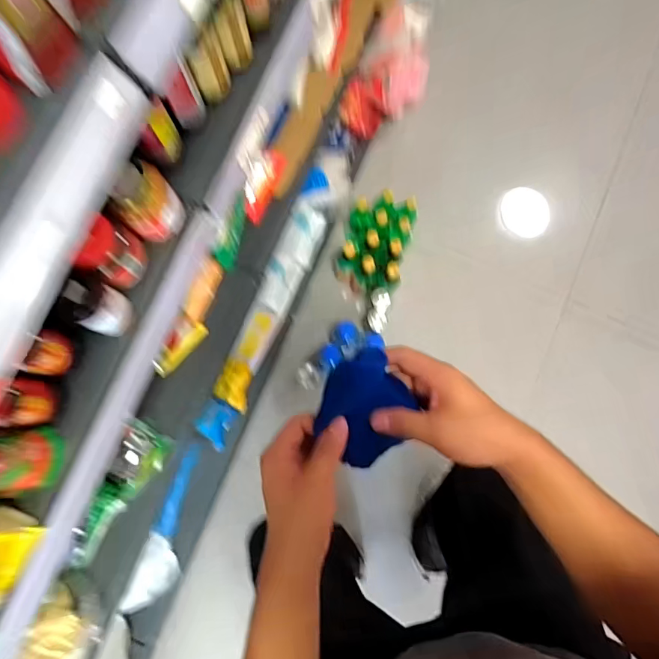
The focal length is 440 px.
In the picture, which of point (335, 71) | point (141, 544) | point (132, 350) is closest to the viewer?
point (132, 350)

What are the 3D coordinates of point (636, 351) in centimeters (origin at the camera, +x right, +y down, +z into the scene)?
(91.9, 6.6, 131.7)

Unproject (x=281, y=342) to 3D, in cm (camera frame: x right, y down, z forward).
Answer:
(-13.3, 3.6, 121.2)

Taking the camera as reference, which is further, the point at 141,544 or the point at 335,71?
the point at 335,71

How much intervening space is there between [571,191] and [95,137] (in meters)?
1.89

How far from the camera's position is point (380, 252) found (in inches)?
47.45

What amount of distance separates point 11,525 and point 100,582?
0.31m

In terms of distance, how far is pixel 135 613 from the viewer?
3.304ft

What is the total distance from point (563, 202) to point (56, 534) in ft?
6.61

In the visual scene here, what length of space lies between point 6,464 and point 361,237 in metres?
0.93

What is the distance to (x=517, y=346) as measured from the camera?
48.14 inches

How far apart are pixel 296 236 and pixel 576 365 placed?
3.396ft

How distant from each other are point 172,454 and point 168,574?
35.8 cm

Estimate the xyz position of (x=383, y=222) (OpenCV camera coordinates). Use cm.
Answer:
(13.6, -26.9, 110.2)

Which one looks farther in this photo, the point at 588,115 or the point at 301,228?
the point at 588,115

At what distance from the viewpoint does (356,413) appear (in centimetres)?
38.9

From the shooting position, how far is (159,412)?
86.1 cm

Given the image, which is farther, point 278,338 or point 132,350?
point 278,338

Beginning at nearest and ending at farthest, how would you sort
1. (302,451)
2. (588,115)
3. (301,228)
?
(302,451), (301,228), (588,115)

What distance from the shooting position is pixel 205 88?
630mm

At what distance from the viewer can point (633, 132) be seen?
54.87 inches

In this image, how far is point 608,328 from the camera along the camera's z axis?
1.35m

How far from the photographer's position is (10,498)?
566 millimetres
